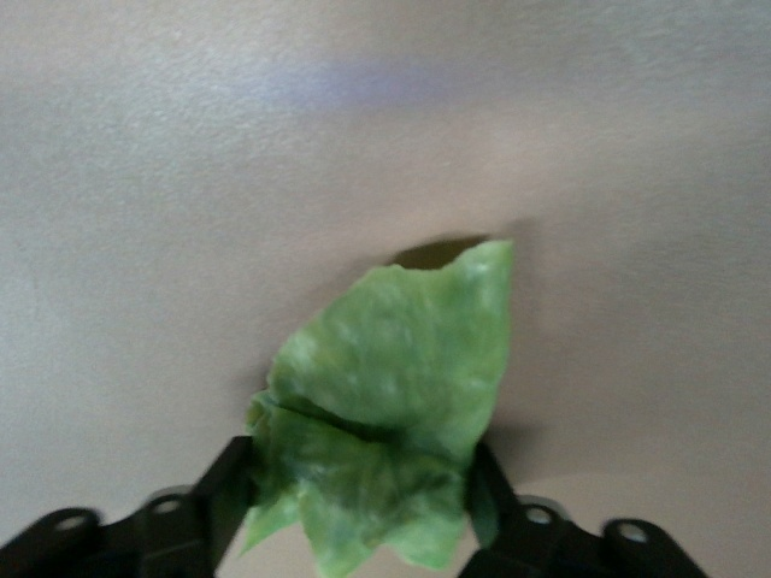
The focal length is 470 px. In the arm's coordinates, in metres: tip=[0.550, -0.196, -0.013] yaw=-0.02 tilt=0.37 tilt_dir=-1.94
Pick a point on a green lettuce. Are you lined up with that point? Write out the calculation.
Green lettuce: at (390, 384)
Where the gripper would land: (359, 470)
Gap right in the picture ~ 0.015 m
Gap up in the picture ~ 0.056 m
Picture right, in the arm's axes = (cos(yaw), sin(yaw)) = (cos(-0.02), sin(-0.02)) = (1.000, -0.020)
Picture up, in the arm's axes = (-sin(yaw), cos(yaw)) = (0.020, 1.000)
Move = gap right * picture right + gap up * picture up = 0.015 * (1.000, -0.020) + 0.056 * (0.020, 1.000) = (0.016, 0.056) m
Target = tip + move = (0.550, -0.196) + (0.016, 0.056) = (0.566, -0.140) m
Distance to move = sqrt(0.016**2 + 0.056**2) = 0.058 m
Lined up (within 0.02 m)? 0.058 >= 0.02, so no
